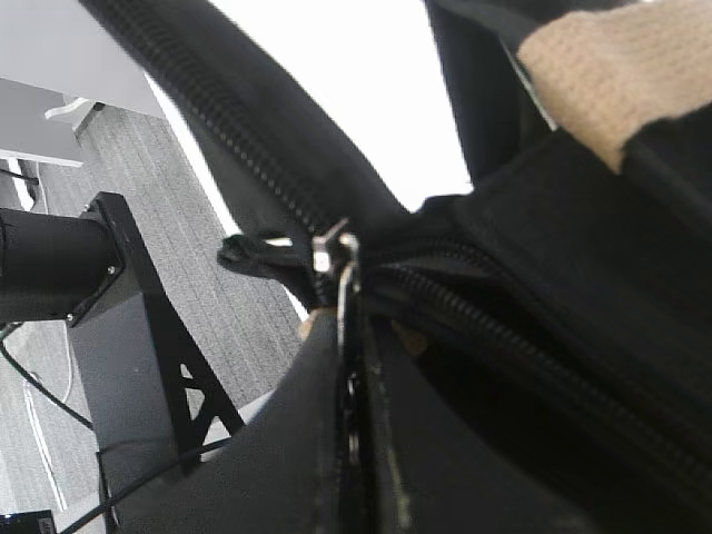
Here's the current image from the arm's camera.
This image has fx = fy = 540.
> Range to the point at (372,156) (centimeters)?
~35.8 cm
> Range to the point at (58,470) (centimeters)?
~186.0 cm
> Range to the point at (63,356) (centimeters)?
~181.4 cm
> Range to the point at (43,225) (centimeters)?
~41.7 cm
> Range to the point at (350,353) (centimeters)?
~10.4 cm
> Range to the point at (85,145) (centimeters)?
~185.9 cm
